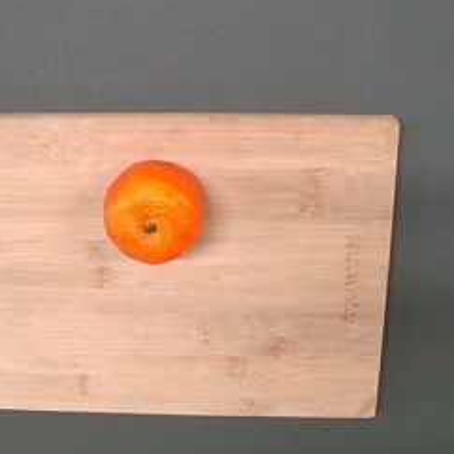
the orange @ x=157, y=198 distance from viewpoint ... 46.8 centimeters
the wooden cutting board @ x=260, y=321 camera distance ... 55.4 centimeters
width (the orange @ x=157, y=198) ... 6.5 centimeters
